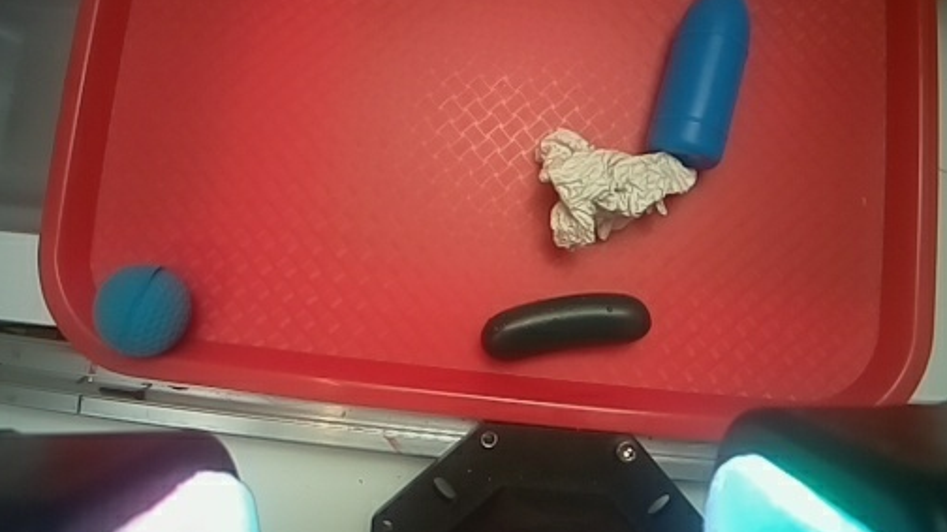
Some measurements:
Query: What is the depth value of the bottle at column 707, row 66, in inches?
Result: Maybe 10.4 in.
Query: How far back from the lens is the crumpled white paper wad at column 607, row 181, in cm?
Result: 25.6 cm, roughly.
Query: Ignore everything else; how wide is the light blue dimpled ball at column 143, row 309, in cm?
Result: It's about 4.0 cm across.
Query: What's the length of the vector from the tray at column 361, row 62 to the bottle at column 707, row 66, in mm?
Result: approx 158 mm
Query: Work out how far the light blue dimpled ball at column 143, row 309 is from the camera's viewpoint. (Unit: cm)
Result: It's about 25.9 cm away.
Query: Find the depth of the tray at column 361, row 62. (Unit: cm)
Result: About 29.7 cm.
